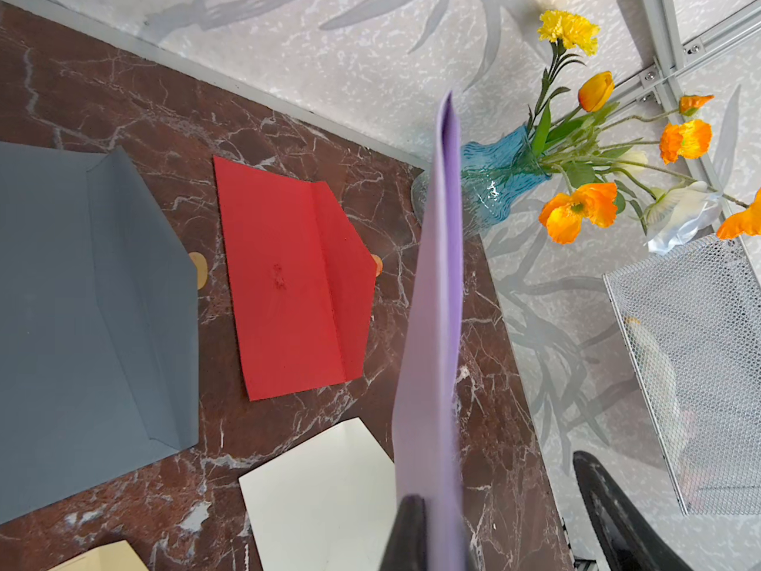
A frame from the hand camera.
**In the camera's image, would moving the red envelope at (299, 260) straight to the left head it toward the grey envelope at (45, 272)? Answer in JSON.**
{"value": "yes"}

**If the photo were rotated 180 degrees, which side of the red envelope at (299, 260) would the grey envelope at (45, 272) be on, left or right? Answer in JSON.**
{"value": "right"}

